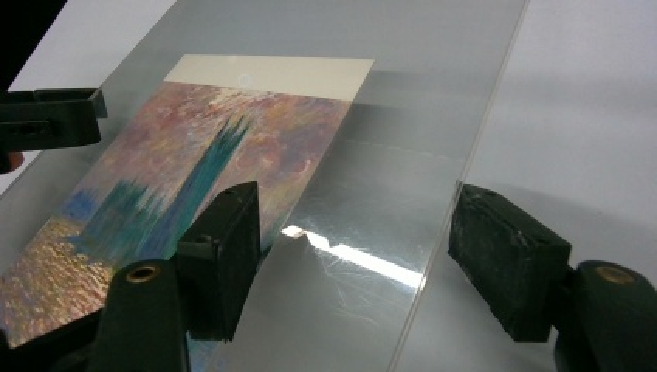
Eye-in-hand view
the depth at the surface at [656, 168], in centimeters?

about 10.5 cm

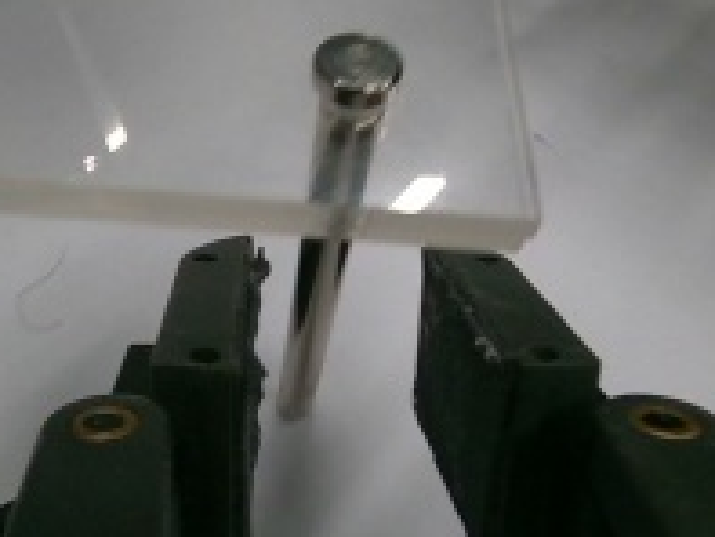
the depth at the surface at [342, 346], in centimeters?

about 13.9 cm

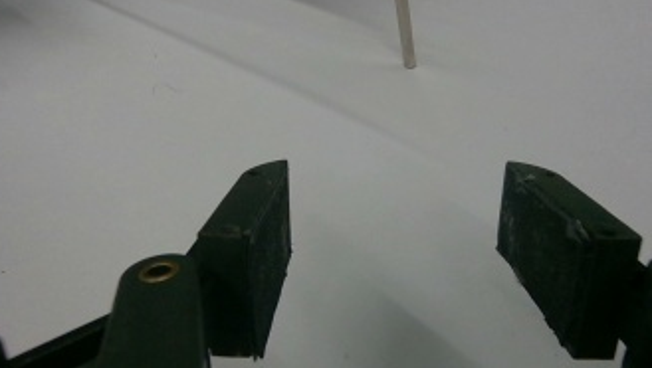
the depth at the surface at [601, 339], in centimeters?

about 7.1 cm

